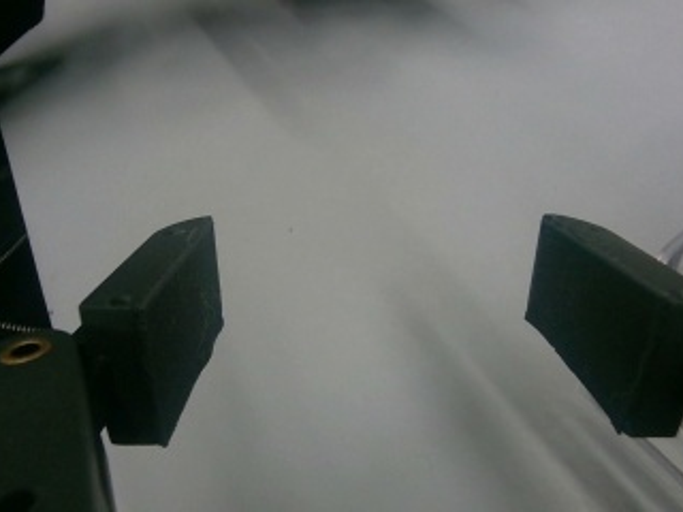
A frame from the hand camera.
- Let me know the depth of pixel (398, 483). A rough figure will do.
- Approx. 0.14 m.
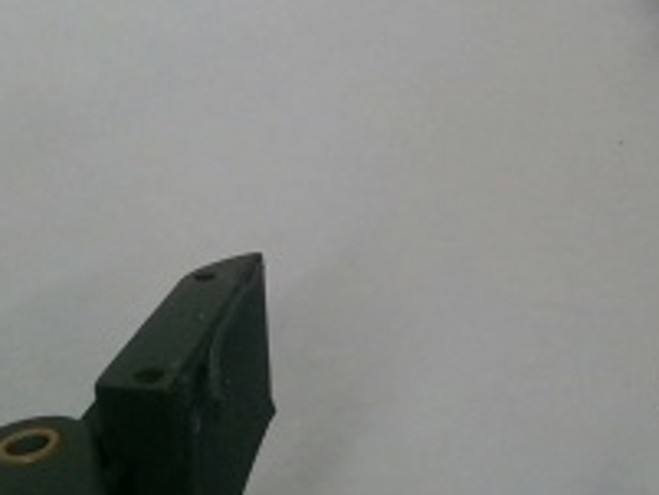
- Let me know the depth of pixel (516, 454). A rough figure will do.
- Approx. 0.17 m.
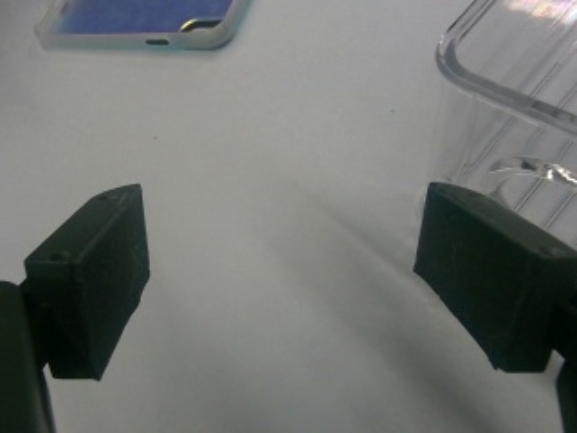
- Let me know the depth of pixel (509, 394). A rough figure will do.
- Approx. 0.12 m.
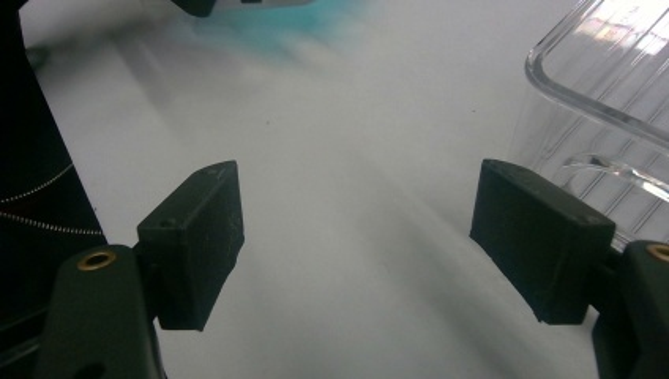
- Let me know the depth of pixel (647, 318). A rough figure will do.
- Approx. 0.05 m.
